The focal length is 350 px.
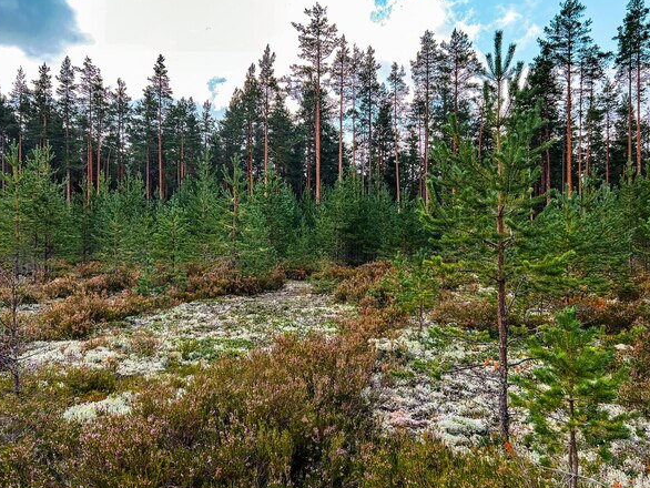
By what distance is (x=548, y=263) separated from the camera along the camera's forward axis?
3980 mm

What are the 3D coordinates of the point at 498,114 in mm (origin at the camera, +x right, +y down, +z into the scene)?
(2518, -1871, 5045)

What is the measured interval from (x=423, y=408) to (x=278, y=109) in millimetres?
37135

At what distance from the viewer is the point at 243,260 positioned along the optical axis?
1713cm

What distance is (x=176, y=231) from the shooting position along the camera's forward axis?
16.4 meters

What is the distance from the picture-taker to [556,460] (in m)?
3.48

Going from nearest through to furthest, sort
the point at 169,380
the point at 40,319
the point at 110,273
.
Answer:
the point at 169,380 → the point at 40,319 → the point at 110,273

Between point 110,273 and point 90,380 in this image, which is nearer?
point 90,380

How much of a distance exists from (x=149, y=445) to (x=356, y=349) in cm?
455

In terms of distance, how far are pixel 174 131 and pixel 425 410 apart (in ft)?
161

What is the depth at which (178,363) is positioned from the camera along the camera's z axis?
24.5ft

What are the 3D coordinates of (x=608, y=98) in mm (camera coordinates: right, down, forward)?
(28613, -14710, 34968)

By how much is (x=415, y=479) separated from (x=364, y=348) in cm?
431

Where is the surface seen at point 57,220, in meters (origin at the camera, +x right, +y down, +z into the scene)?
(-14.85, -1.32, 19.71)

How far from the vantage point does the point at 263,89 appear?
1295 inches

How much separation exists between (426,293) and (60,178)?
184ft

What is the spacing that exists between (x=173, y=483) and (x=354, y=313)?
349 inches

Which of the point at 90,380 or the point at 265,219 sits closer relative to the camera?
the point at 90,380

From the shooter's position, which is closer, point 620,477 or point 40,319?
point 620,477

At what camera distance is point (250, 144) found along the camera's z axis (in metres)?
36.1

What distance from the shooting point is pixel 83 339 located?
30.4 feet

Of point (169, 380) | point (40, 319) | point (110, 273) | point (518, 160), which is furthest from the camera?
point (110, 273)

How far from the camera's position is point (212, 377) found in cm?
550
